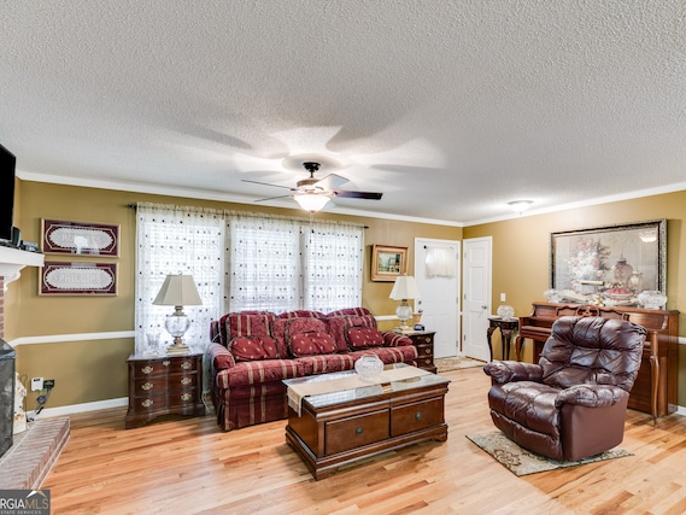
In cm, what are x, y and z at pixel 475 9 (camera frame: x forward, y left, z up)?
(133, -48, 90)

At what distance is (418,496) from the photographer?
2.35 m

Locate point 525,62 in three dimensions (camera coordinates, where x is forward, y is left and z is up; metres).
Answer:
(1.64, -0.83, 0.89)

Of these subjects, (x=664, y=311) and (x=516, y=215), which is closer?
(x=664, y=311)

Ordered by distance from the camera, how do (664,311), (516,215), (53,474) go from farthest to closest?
(516,215) → (664,311) → (53,474)

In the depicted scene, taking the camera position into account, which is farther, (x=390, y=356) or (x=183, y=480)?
(x=390, y=356)

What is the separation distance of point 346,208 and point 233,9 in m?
3.94

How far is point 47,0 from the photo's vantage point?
137 cm

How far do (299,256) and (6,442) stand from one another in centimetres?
315

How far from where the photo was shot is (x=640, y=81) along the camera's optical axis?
1.77m

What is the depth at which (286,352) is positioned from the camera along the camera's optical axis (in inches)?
164

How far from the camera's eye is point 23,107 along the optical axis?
228 cm

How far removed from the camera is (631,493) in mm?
2325

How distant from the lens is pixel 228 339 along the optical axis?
162 inches

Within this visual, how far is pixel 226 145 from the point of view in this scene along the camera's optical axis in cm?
284

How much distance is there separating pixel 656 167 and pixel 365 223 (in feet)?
11.2

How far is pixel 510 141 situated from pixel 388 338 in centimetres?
296

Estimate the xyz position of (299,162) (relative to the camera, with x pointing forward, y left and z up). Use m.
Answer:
(3.16, 0.36, 0.81)

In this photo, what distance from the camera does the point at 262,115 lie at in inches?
90.5

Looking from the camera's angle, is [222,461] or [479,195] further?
[479,195]

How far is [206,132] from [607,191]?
4.17 m

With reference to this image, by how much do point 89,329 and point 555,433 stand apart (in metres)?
4.40

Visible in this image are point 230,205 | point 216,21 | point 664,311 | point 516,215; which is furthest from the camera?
point 516,215
